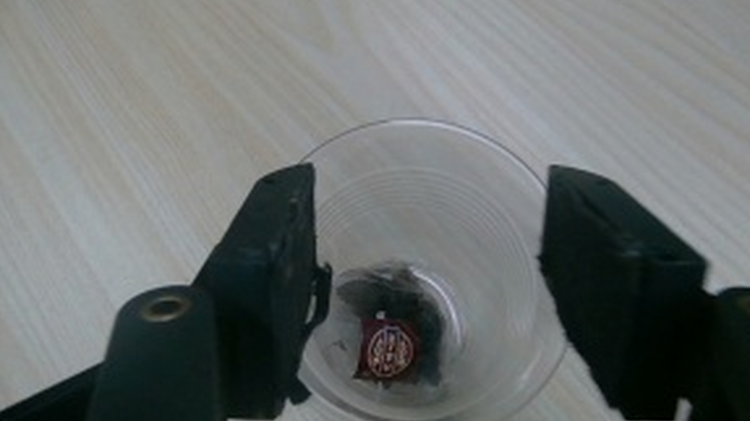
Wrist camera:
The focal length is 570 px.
Would you mind estimating how wide the red label is? -> 18 millimeters
Give the depth of the red label relative to the camera. -> 173 millimeters
